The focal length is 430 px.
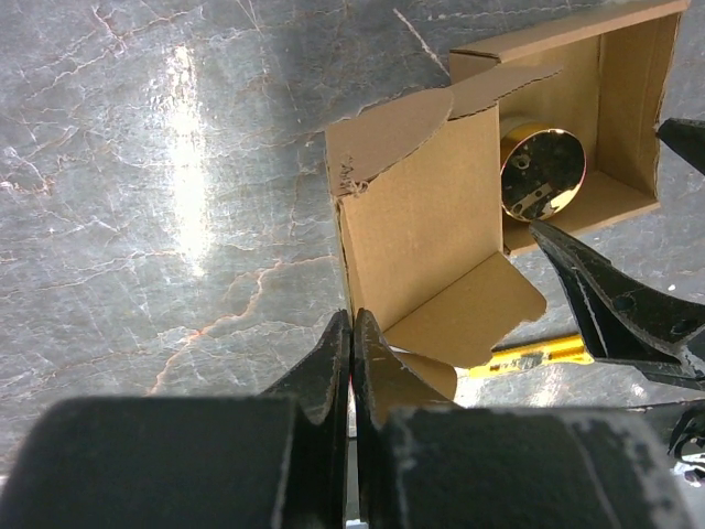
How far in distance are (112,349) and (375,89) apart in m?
0.244

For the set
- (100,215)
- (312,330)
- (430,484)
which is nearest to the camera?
(430,484)

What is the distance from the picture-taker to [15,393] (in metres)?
0.295

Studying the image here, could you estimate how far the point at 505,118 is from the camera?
0.267 metres

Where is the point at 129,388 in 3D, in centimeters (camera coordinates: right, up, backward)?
(-16.8, -9.0, -31.2)

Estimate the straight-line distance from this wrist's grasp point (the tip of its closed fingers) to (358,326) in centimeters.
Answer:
2.3

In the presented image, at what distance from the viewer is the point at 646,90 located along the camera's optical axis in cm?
23.9

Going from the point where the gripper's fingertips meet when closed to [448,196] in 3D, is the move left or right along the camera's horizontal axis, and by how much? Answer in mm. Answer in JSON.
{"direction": "right", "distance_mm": 45}

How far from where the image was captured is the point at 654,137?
24.3 centimetres

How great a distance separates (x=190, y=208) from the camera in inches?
10.27

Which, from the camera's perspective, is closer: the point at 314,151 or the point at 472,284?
the point at 472,284

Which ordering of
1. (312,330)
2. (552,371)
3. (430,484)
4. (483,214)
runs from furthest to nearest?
(552,371) > (312,330) > (483,214) > (430,484)

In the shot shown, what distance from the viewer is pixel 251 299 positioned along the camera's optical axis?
11.77 inches

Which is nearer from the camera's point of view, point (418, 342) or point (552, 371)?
point (418, 342)

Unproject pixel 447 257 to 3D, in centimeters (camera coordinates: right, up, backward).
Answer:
(4.5, 0.4, -22.3)

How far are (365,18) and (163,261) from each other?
0.188m

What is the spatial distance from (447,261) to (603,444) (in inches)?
7.68

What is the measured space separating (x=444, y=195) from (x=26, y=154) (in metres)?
0.221

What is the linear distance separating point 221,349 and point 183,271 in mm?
69

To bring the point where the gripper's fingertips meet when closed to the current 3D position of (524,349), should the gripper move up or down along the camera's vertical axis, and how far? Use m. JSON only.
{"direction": "down", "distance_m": 0.053}

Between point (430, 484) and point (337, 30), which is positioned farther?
point (337, 30)

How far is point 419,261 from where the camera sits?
0.690ft

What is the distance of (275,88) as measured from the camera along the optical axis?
0.787 ft

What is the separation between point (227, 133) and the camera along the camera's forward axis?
245 millimetres

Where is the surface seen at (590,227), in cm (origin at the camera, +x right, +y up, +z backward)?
(14.0, 2.3, -26.0)

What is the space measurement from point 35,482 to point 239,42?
0.785 ft

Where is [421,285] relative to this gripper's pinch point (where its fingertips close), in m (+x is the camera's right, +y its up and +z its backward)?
(0.033, 0.009, -0.068)
